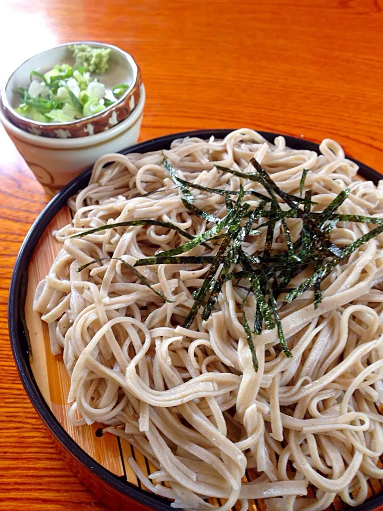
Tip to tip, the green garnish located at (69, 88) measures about 5.9 centimeters.
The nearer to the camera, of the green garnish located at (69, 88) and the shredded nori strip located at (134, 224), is the shredded nori strip.
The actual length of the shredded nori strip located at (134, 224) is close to 5.9 centimeters.
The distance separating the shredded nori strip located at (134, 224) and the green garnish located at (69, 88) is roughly 10.8 centimeters.
